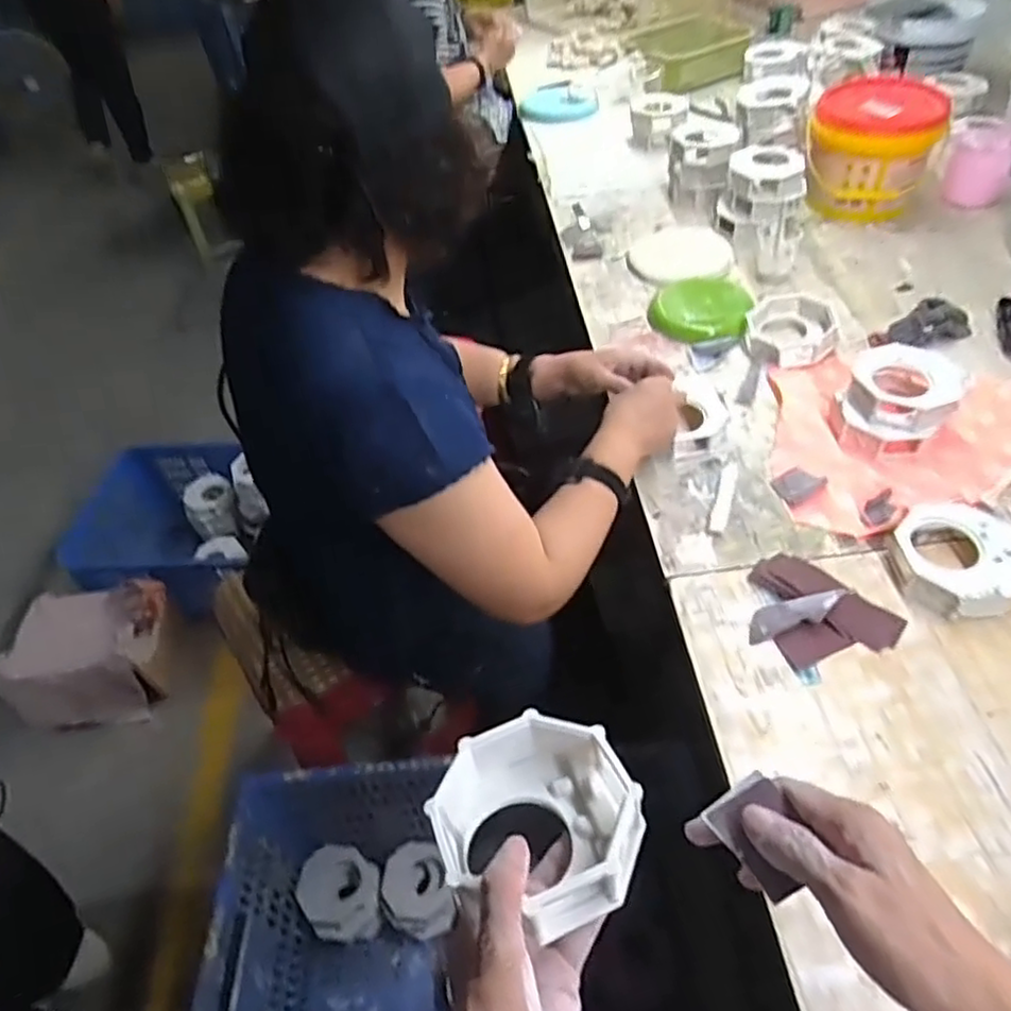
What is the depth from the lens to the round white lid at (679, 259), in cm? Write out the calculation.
Edges: (627, 263), (731, 246)
Physical size across the line of sight ≈ 17.8 cm
Apparent size = √((731 − 627)² + (263 − 246)²) = 105 px
Focal length ≈ 710 px
Distance = focal length × physical size / apparent size = 710 × 17.8 / 105 = 120.4 cm
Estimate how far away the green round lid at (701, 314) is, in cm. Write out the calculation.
Edges: (647, 317), (754, 304)
Physical size across the line of sight ≈ 16.0 cm
Apparent size = √((754 − 647)² + (317 − 304)²) = 108 px
Distance = focal length × physical size / apparent size = 710 × 16.0 / 108 = 105.2 cm
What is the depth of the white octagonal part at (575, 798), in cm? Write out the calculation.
Edges: (537, 711), (537, 944)
Physical size across the line of sight ≈ 13.6 cm
Apparent size = 944 − 711 = 233 px
Distance = focal length × physical size / apparent size = 710 × 13.6 / 233 = 41.4 cm
